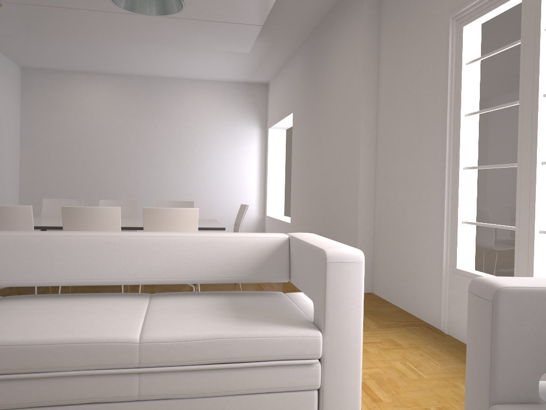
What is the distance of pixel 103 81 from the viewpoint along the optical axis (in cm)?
1008

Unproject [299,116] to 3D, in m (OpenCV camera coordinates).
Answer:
(0.44, -1.29, 7.81)

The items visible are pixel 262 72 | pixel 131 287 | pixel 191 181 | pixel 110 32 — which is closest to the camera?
pixel 131 287

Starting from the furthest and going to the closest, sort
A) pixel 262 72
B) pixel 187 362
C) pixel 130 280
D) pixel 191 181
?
pixel 191 181 → pixel 262 72 → pixel 130 280 → pixel 187 362

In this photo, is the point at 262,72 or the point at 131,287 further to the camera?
the point at 262,72

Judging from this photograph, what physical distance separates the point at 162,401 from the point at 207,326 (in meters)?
0.33

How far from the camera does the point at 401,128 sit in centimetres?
456

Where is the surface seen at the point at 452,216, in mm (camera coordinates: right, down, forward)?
(1400, 166, 3678)

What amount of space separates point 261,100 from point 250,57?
6.98ft

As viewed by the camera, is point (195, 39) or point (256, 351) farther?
point (195, 39)

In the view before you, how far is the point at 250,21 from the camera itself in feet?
20.6

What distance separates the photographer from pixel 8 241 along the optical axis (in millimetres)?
2352

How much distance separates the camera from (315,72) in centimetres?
692

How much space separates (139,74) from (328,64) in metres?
5.32

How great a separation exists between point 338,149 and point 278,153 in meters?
4.83

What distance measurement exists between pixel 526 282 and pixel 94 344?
1.53 meters

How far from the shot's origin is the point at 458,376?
9.41 feet

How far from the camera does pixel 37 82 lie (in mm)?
9836

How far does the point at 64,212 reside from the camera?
3955 mm

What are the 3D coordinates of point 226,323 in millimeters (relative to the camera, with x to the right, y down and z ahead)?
(-200, 552, 2030)

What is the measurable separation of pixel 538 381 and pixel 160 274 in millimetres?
1743

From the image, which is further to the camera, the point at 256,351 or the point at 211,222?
the point at 211,222

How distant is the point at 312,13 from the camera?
642 centimetres
